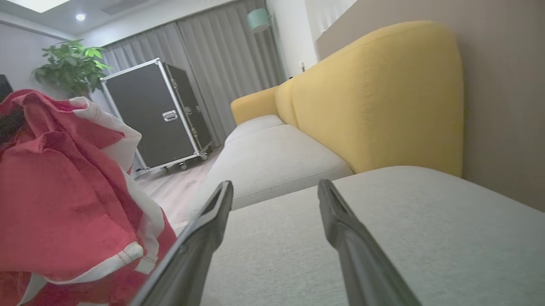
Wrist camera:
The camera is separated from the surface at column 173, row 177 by 2.51 metres.
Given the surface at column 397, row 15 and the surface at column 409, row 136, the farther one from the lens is the surface at column 397, row 15.
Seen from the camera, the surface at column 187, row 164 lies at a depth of 2.90 metres.
